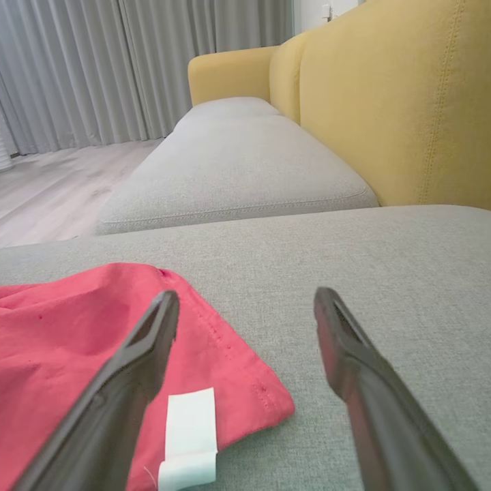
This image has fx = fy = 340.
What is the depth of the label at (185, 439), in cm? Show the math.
True size ≈ 2.5 cm
Edge pixels: (165, 439), (216, 439)
Apparent size = 216 − 165 = 51 px
Distance from the camera = focal length × true size / apparent size = 340 × 2.5 / 51 = 16.7 cm
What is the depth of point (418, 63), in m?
0.495
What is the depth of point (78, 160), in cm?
297.1
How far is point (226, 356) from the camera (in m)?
0.212
